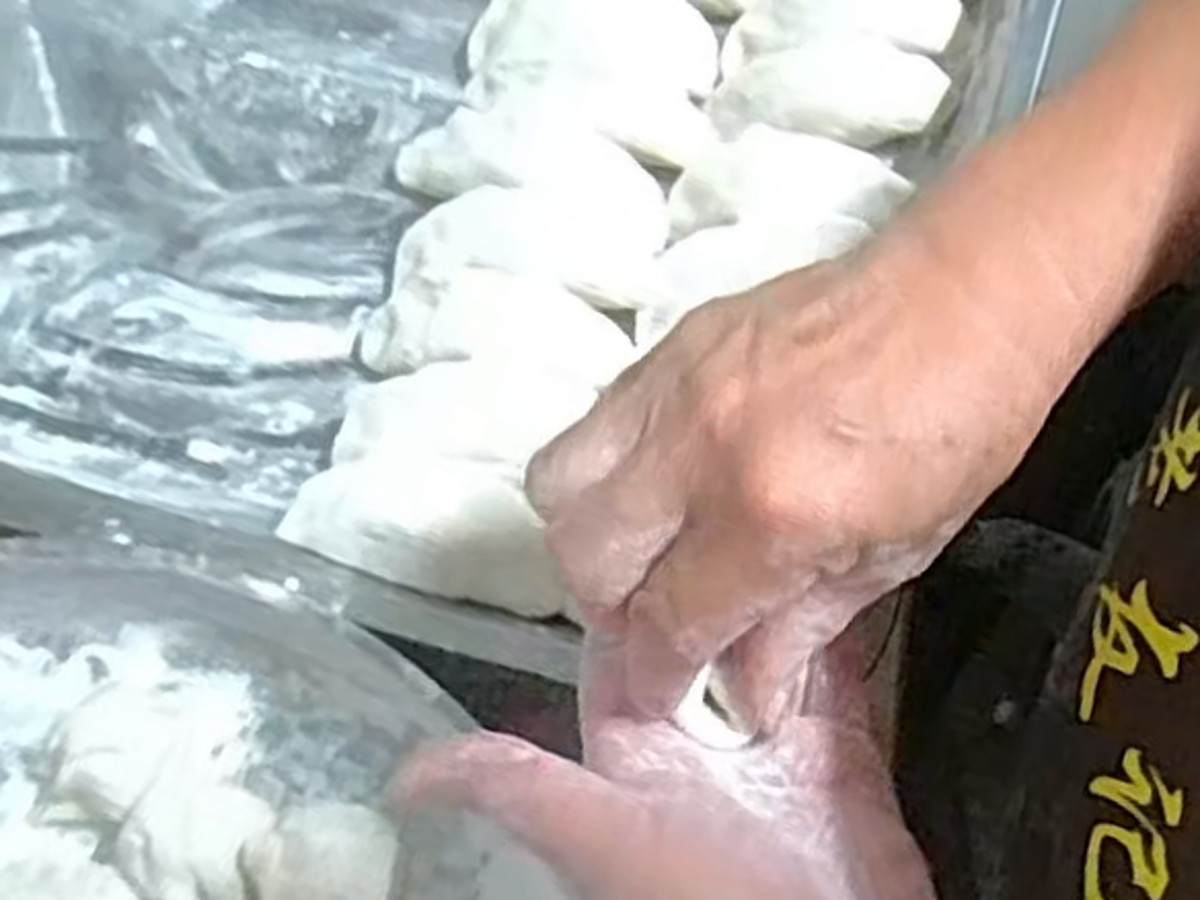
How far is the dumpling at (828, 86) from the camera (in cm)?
47.2
